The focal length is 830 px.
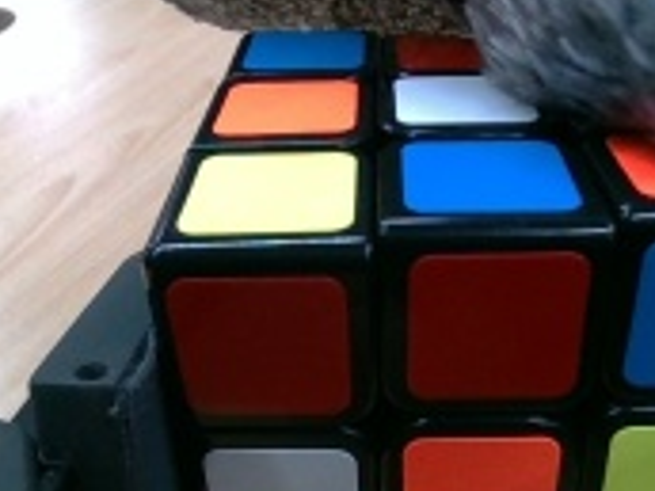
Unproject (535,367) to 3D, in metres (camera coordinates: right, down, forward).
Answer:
(0.020, 0.012, 0.078)

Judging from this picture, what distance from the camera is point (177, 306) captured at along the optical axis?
7.7 cm

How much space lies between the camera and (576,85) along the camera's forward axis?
0.275 feet

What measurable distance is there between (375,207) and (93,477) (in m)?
0.036

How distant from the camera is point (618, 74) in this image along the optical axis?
3.27 inches

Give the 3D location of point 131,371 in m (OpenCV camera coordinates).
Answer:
(-0.018, 0.012, 0.077)

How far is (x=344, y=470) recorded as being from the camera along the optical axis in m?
0.084

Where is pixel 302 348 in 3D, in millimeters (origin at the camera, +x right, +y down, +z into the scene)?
(-2, 10, 78)

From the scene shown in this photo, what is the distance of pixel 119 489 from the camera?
75 millimetres

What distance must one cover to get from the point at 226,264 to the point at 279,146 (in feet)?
0.062

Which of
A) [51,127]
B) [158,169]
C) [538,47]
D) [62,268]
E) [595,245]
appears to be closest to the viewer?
[595,245]

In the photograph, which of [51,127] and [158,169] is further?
[51,127]

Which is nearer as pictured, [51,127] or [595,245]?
[595,245]

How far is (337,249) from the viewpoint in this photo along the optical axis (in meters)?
0.073

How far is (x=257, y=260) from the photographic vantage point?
7.4 cm

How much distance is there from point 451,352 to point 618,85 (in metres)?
0.031

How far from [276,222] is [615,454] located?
0.041m

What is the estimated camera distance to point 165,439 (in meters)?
0.082

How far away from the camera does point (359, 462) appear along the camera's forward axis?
0.274ft

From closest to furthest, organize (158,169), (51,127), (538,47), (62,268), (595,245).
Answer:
(595,245), (538,47), (62,268), (158,169), (51,127)

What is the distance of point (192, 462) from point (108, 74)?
0.329m

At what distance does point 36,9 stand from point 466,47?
0.405m
